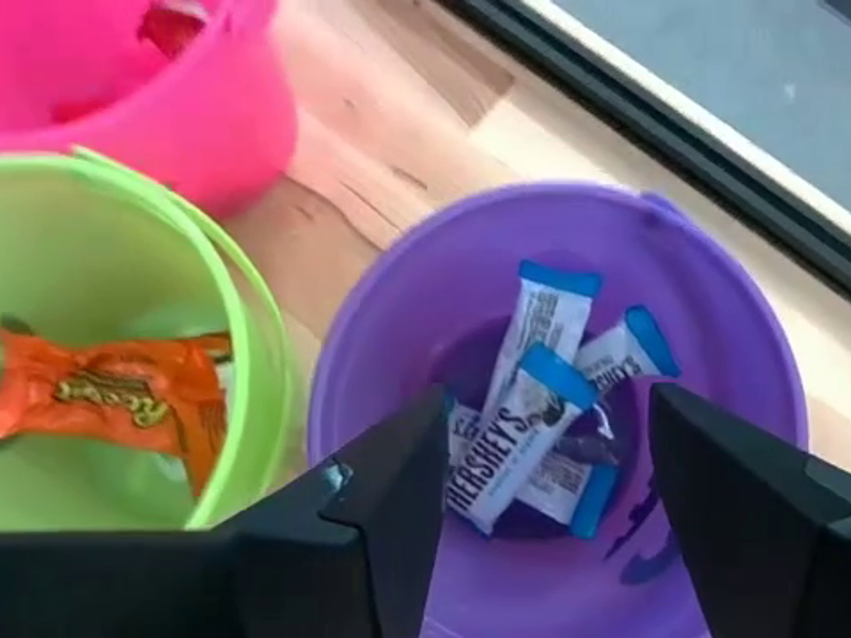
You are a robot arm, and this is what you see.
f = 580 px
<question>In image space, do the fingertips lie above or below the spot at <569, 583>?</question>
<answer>Above.</answer>
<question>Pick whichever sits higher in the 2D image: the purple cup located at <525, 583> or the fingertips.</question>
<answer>The fingertips.</answer>
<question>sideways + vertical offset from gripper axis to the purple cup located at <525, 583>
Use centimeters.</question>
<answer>left: 0.4; down: 11.4</answer>
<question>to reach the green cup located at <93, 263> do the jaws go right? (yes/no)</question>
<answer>No.</answer>
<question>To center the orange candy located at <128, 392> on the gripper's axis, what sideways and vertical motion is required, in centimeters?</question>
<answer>left: 16.9; down: 5.8</answer>
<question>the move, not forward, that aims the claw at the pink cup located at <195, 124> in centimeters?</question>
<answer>left: 12.7; up: 4.7</answer>
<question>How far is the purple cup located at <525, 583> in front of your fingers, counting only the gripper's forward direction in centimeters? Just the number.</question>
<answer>7.1</answer>
